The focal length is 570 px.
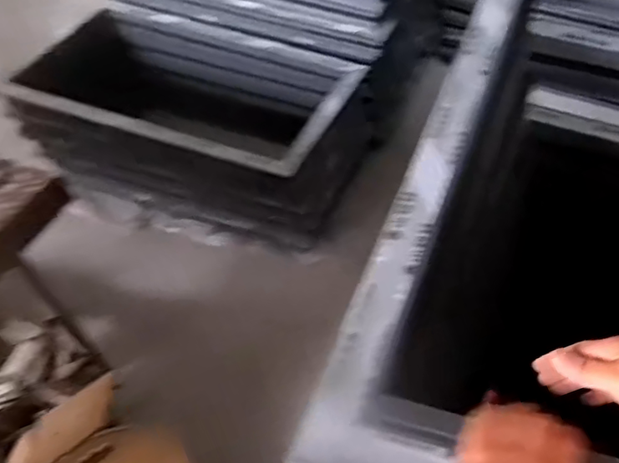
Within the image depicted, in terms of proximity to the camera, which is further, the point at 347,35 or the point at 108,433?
the point at 347,35

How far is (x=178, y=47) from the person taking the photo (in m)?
2.22

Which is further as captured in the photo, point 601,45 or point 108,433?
point 108,433

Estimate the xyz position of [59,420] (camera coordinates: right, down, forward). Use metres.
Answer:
(-0.529, 0.422, 1.338)

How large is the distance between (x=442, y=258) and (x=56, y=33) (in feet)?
4.96

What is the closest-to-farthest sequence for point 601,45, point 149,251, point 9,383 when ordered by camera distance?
1. point 601,45
2. point 9,383
3. point 149,251

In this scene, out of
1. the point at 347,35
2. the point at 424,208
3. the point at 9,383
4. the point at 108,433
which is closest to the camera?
the point at 424,208

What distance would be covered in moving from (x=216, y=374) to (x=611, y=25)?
1508mm

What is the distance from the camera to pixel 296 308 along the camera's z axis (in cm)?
195.7

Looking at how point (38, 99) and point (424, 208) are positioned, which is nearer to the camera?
point (424, 208)

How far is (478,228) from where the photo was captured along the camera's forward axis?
1.24m

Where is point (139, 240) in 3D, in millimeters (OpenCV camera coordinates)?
(-474, 44, 1829)

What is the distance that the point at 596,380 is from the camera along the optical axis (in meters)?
0.38

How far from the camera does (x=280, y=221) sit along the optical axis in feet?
6.33

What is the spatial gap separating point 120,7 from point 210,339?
3.668ft

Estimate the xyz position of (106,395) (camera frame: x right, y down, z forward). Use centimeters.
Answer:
(-45.5, 38.9, 140.6)

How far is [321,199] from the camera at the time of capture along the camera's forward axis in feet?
6.37

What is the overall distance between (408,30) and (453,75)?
1.79 metres

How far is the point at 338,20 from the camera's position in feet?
6.75

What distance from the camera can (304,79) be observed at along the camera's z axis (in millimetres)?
2212

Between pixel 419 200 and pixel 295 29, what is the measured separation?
165.7 centimetres

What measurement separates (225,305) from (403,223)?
4.614 feet

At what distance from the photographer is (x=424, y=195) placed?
612 mm
